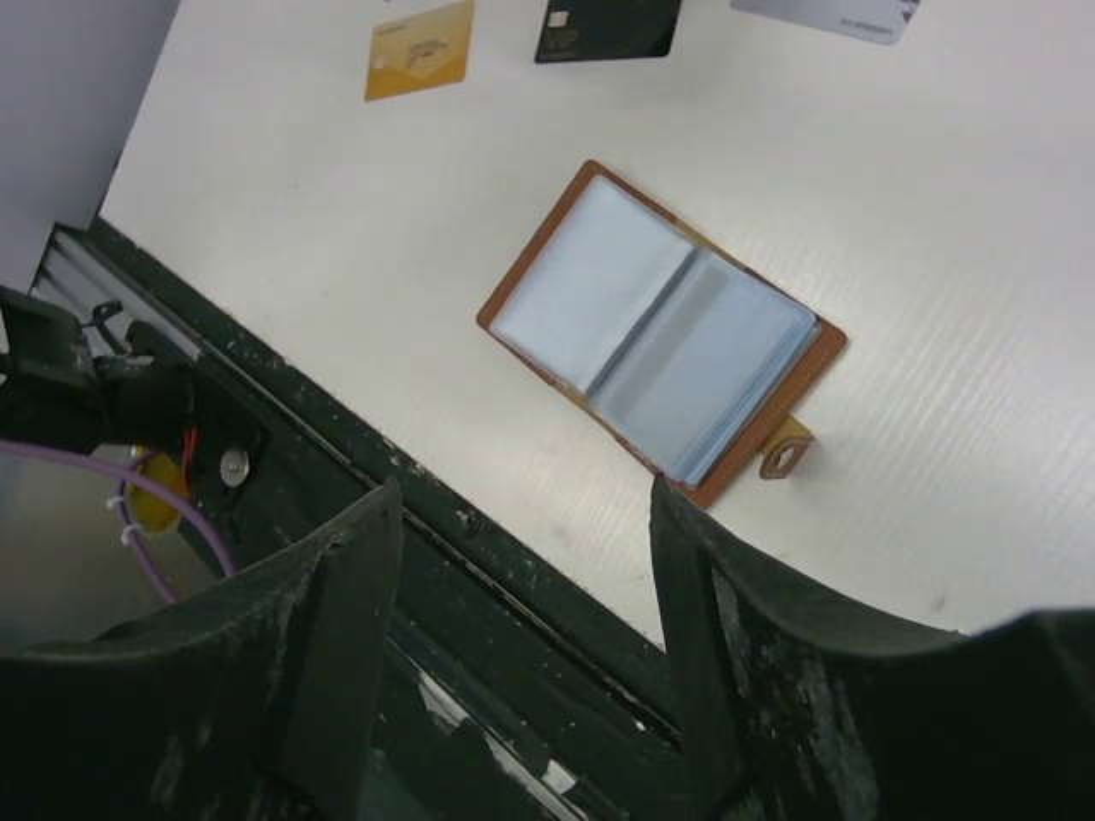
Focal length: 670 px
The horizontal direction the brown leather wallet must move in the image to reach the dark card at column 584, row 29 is left.
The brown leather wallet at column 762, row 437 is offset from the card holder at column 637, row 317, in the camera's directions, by 0.053 meters right, 0.058 meters down and 0.028 meters back.
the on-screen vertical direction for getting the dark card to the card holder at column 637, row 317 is down
